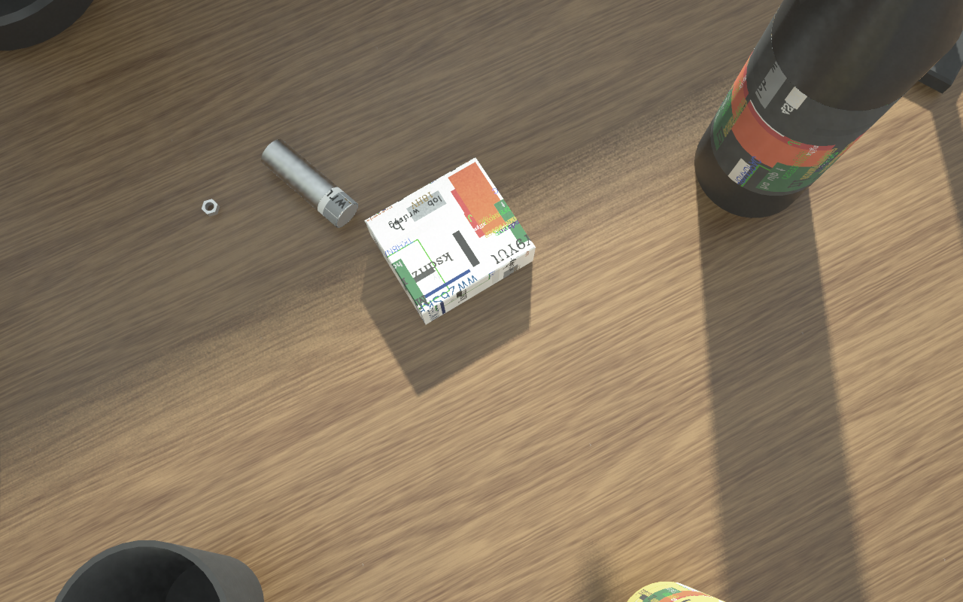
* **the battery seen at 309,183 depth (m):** 0.516
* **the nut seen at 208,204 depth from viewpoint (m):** 0.531
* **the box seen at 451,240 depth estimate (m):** 0.496
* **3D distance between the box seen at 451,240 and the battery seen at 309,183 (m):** 0.103
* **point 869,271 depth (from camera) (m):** 0.521
